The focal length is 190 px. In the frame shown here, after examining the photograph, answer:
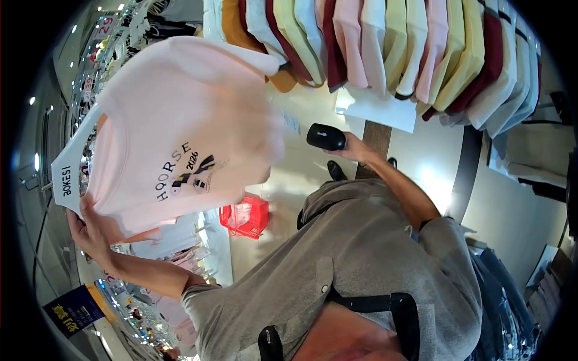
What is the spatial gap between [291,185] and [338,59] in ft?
4.643

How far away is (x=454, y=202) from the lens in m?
1.163

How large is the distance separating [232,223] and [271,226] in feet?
1.411

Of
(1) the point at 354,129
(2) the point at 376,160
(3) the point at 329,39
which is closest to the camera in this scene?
(3) the point at 329,39

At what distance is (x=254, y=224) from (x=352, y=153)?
1.590 meters

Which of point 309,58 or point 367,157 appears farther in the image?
point 367,157

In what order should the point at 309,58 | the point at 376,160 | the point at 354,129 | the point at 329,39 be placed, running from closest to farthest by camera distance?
the point at 329,39 → the point at 309,58 → the point at 376,160 → the point at 354,129

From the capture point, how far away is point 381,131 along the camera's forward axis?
126.0 cm

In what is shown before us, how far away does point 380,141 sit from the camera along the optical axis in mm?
1273

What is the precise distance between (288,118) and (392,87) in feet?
0.990

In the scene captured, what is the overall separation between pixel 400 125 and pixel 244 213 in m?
1.648

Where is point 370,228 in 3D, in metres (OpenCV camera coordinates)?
(0.131, 0.062, 0.314)

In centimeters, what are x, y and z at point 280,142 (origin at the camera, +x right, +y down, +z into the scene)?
(-5.5, -15.9, 55.4)

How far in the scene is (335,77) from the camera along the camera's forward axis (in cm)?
35.4

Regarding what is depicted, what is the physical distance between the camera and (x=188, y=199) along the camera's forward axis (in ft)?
1.172

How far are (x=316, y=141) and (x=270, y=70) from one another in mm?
243

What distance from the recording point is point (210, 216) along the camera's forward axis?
234.7 centimetres

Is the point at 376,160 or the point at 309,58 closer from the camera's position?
the point at 309,58

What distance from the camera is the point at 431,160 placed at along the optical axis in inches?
49.74

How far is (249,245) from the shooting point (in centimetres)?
215.4

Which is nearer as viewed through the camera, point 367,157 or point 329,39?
point 329,39

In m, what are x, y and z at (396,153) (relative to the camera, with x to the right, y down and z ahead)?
(0.783, -0.326, 1.310)

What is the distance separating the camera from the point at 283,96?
1.549 m
